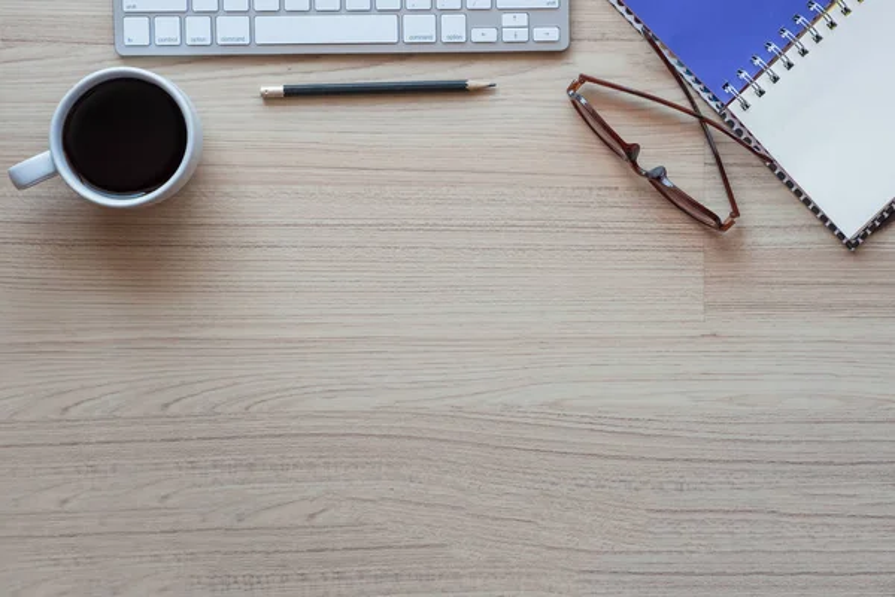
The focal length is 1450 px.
<question>Would the black coffee at (126, 136) go between two walls 1in apart? True or false?</question>
<answer>False</answer>
<question>I need the width of the white coffee mug at (75, 181). (in inches) Round it.</question>
<answer>3in</answer>
<question>What's the z-distance of the pencil at (375, 87) from the camera (inches)? Round it.</question>
<answer>35in</answer>
<question>how long is the pencil at (375, 87)
(in inches) Round it.</question>
<answer>6in</answer>
<question>Give me the direct distance from the white coffee mug at (75, 181) to the eyeglasses at (660, 170). (in inches) Round it.</question>
<answer>14in</answer>
